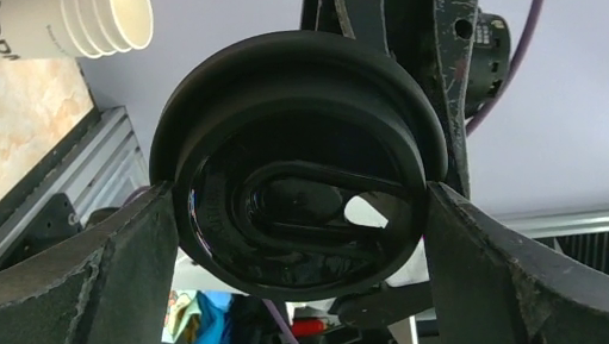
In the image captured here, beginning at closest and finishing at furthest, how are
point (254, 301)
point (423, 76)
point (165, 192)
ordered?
point (165, 192) < point (423, 76) < point (254, 301)

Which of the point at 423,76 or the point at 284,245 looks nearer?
the point at 284,245

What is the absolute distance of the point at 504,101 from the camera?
2.420ft

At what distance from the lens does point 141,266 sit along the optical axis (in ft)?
0.364

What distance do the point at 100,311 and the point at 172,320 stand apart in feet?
2.666

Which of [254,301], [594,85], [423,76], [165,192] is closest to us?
[165,192]

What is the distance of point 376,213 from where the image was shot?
0.487 feet

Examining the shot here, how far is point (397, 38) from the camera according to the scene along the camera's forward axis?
21.0cm

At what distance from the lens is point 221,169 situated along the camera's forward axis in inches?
5.45

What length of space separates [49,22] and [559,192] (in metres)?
0.754

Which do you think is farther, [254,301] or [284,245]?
[254,301]

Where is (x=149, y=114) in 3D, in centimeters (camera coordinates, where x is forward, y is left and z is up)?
(81.0, 24.6, 9.1)

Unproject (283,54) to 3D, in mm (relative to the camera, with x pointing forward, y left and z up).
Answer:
(134, 6, 31)

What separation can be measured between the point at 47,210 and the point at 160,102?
26.5 centimetres

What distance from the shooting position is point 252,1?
2.296ft

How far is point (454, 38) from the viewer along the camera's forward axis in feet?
0.628

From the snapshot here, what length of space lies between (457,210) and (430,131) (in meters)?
0.031

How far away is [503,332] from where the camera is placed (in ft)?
0.293

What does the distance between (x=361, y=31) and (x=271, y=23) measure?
552 mm

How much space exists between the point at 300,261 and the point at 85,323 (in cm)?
7.8

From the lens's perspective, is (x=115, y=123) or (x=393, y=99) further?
(x=115, y=123)

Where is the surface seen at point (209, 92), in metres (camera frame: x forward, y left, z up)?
(0.138, 0.026, 0.022)

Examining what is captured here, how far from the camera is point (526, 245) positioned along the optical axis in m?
0.097
